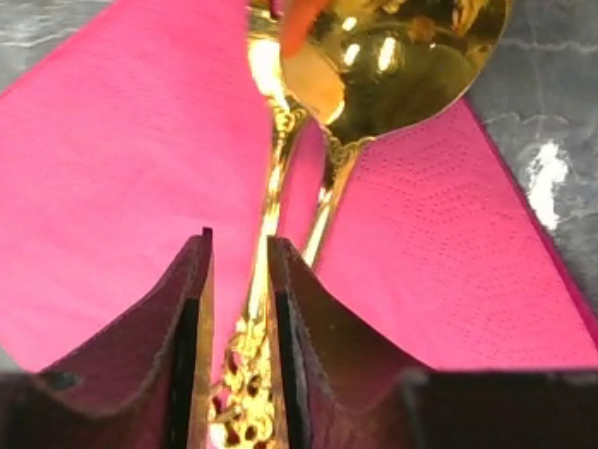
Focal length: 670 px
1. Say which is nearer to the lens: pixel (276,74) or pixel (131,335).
Going with pixel (131,335).
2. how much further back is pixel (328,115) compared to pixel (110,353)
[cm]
Pixel (328,115) is farther by 4.8cm.
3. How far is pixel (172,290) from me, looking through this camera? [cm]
Around 10.8cm.
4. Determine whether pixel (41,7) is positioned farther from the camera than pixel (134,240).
No.
